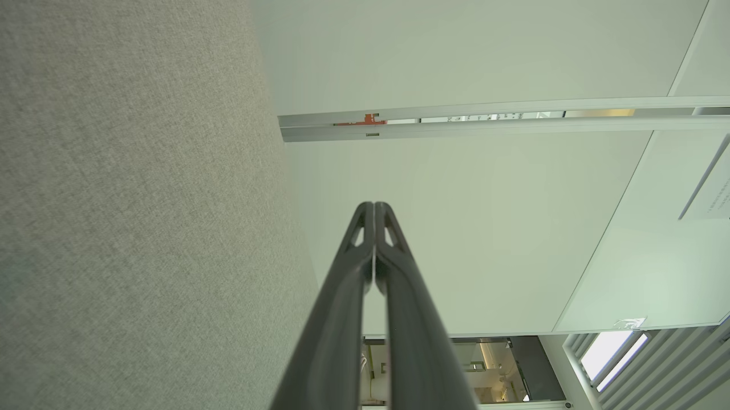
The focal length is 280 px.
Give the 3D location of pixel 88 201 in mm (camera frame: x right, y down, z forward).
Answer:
(-141, 5, 132)

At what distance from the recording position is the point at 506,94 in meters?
0.648

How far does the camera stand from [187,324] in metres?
0.195

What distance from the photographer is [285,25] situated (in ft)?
1.974

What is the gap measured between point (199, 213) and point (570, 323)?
1.381 metres

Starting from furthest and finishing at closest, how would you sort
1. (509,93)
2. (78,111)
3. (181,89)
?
(509,93), (181,89), (78,111)

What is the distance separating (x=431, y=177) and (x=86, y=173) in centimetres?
71.4

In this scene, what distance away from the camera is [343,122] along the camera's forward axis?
0.711 metres

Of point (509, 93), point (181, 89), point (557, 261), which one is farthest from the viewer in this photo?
point (557, 261)

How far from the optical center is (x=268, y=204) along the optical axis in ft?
1.113

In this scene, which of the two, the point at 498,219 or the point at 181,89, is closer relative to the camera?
the point at 181,89

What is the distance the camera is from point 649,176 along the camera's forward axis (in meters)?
0.741

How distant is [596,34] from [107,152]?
0.830m

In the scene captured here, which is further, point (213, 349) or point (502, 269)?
point (502, 269)

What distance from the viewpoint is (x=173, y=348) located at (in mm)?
181

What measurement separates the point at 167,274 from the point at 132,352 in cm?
4.8

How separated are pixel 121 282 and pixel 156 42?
0.509ft

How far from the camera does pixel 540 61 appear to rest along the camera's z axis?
0.610 m

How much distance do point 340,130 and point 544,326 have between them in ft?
3.721

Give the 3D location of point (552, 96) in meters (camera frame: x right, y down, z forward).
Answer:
(0.438, -0.224, 0.644)

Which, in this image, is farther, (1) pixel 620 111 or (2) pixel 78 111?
(1) pixel 620 111

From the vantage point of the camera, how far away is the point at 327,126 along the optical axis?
71.8cm

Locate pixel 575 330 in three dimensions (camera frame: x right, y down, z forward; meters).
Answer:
(0.856, 0.579, 1.098)
